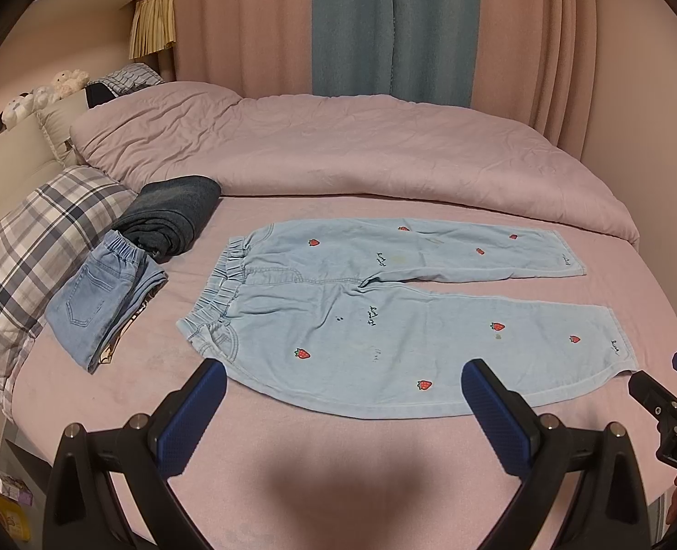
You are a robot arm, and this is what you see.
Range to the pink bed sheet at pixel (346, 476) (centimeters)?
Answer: 23.1
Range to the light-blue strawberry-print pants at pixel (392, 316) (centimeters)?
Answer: 37.2
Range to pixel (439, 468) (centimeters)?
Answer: 22.9
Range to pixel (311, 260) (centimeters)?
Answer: 45.1
